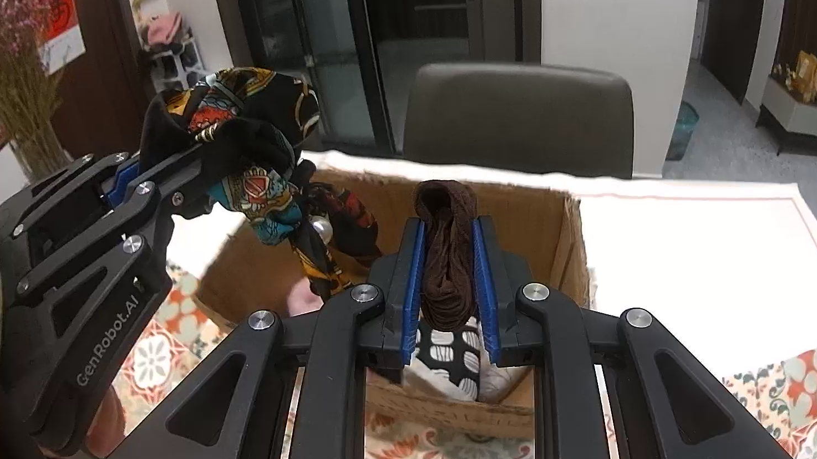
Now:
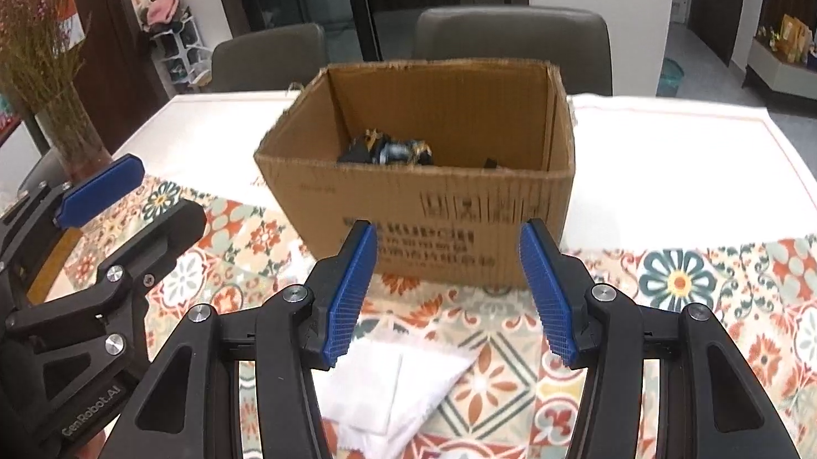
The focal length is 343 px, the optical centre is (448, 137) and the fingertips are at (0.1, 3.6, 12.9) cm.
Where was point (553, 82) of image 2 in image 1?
[570, 218]
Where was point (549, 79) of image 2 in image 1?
[565, 214]
